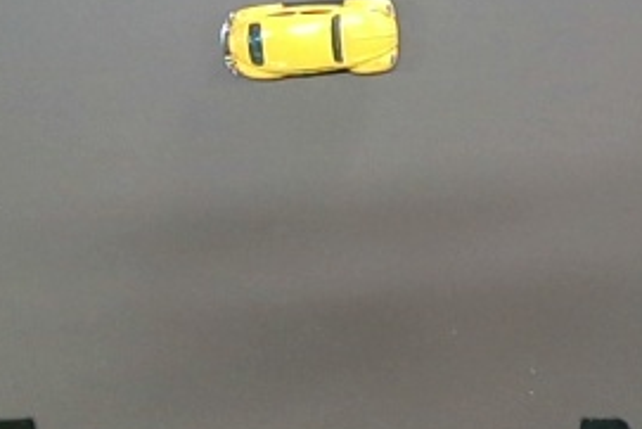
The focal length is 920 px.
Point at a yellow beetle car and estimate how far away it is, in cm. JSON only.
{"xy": [349, 34], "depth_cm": 56.8}
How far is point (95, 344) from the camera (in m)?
0.62
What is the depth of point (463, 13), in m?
0.59
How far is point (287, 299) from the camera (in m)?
0.61
